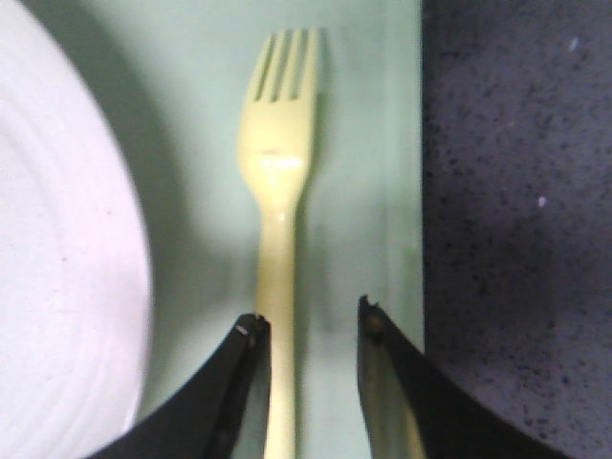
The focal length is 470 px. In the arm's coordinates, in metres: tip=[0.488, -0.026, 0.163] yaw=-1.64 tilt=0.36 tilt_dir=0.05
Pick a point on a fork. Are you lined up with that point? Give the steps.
Fork: pixel (277, 121)
Spot straight below the gripper: (319, 309)
Error right in the image ≈ -0.012 m
Error up in the image ≈ 0.063 m
Image right, in the arm's axes = (cos(yaw), sin(yaw)) = (cos(-1.64), sin(-1.64)) = (-0.069, -0.998)
Image up, in the arm's axes = (-sin(yaw), cos(yaw)) = (0.998, -0.069)
Move = error right × image right + error up × image up = -0.012 × (-0.069, -0.998) + 0.063 × (0.998, -0.069) = (0.064, 0.008) m
New position = tip + move = (0.488, -0.026) + (0.064, 0.008) = (0.552, -0.018) m
Length of the move = √(0.064² + 0.008²) = 0.064 m
Lined up (within 0.02 m)? 0.064 ≥ 0.02, so no
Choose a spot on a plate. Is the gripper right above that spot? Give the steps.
Plate: pixel (75, 286)
Spot straight below the gripper: (319, 309)
Error right in the image ≈ -0.083 m
Error up in the image ≈ 0.011 m
Image right, in the arm's axes = (cos(yaw), sin(yaw)) = (cos(-1.64), sin(-1.64)) = (-0.069, -0.998)
Image up, in the arm's axes = (-sin(yaw), cos(yaw)) = (0.998, -0.069)
Move = error right × image right + error up × image up = -0.083 × (-0.069, -0.998) + 0.011 × (0.998, -0.069) = (0.017, 0.082) m
New position = tip + move = (0.488, -0.026) + (0.017, 0.082) = (0.505, 0.056) m
Length of the move = √(0.017² + 0.082²) = 0.084 m
Lined up (within 0.02 m)? 0.084 ≥ 0.02, so no
